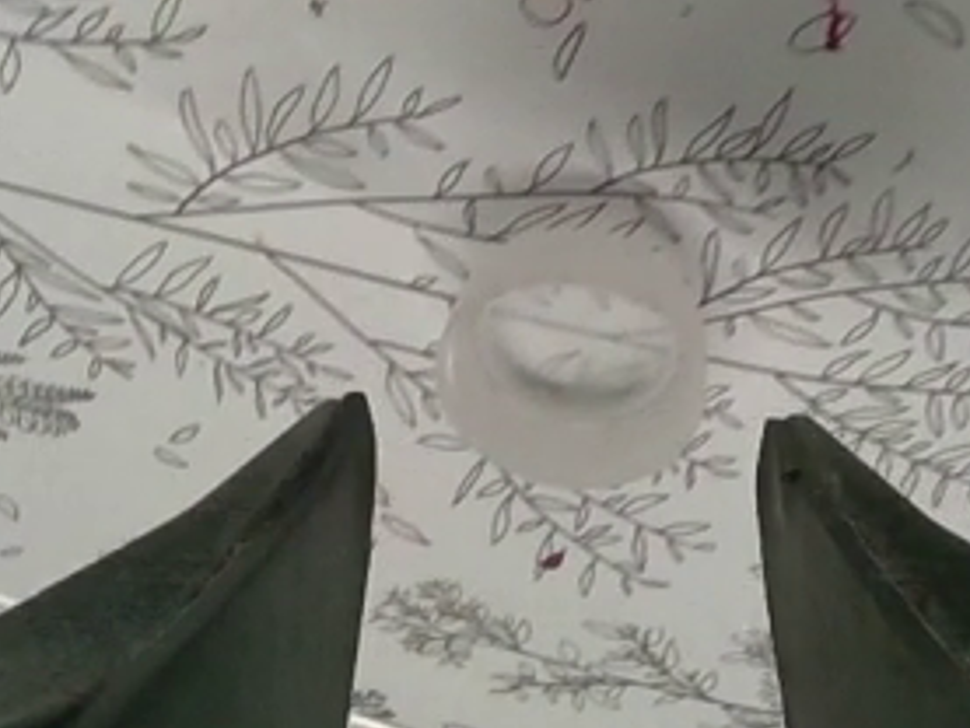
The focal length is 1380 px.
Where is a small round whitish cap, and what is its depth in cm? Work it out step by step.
Position in the image: (579, 341)
Opposite edges: (442, 354), (705, 367)
Size in pixels = sqrt((705 - 442)^2 + (367 - 354)^2) = 263 px
Real size ≈ 3.4 cm
Depth = focal length * real size / size in pixels = 1380 * 3.4 / 263 = 17.8 cm
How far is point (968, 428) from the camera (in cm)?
17.9
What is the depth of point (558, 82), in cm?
15.8
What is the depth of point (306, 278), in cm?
17.7
